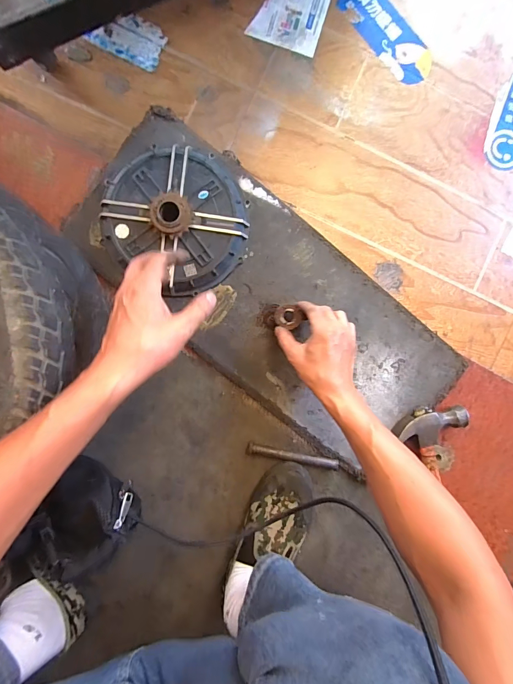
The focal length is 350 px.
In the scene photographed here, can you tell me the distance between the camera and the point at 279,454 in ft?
1.779

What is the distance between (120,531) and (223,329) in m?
0.302

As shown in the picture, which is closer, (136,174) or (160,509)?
(136,174)

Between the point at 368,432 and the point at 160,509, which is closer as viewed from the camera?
the point at 368,432

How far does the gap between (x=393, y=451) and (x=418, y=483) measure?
0.136ft

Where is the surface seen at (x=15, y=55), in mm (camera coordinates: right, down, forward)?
(-309, -367, 445)

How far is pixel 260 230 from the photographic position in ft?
1.730

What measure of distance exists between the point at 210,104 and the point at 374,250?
366 mm

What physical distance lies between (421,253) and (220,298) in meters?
0.369

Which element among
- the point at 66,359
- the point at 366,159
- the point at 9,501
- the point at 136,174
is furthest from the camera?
the point at 366,159

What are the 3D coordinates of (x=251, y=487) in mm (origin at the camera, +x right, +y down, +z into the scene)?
(-9, 237, 565)

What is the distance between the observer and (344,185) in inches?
23.27

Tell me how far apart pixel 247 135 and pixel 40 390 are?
1.648 feet

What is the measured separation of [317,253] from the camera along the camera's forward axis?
535 mm

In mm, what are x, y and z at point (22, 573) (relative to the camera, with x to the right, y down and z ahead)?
(-318, 313, 471)

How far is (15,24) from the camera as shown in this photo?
415 mm

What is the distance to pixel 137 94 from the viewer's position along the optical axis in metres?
0.564

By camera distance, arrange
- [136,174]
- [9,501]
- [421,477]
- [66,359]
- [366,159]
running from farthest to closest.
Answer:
[366,159] → [136,174] → [421,477] → [66,359] → [9,501]

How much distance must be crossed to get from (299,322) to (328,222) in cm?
20.8

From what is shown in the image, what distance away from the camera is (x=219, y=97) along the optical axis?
22.37 inches

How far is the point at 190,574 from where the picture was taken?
55.8cm

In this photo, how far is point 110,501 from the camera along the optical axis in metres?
0.446

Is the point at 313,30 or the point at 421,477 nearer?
the point at 421,477
